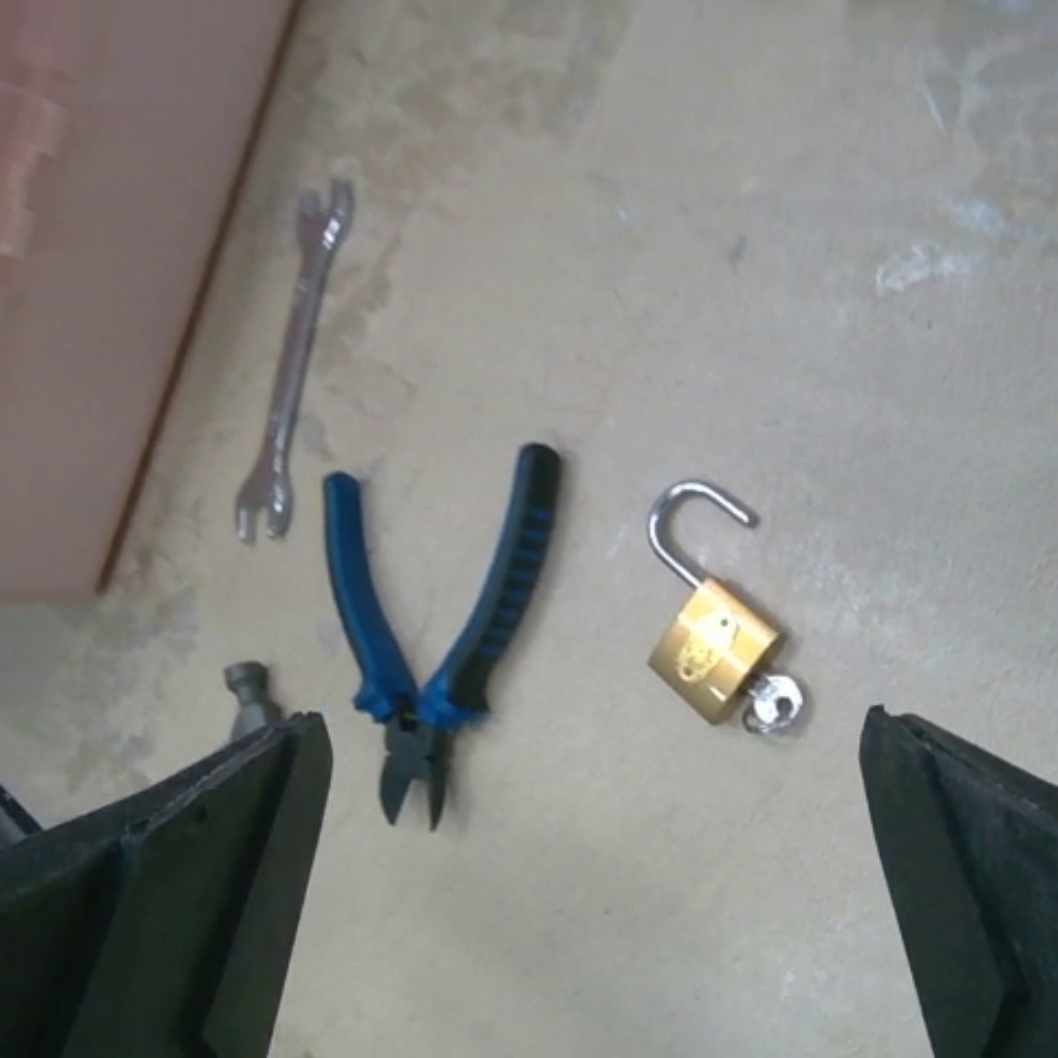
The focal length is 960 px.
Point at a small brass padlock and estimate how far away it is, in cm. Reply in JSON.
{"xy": [713, 651], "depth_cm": 30.0}
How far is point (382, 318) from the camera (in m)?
0.42
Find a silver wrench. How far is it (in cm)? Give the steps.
Pixel: (265, 494)
Edges: (263, 510), (324, 208)
Size in the image = √((324 - 263)² + (510 - 208)²) = 308 px
Physical size ≈ 14.4 cm
Distance from the camera = focal length · physical size / size in the image = 960 · 14.4 / 308 = 44.9 cm
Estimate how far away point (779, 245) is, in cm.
31.8
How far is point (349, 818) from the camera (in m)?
0.40
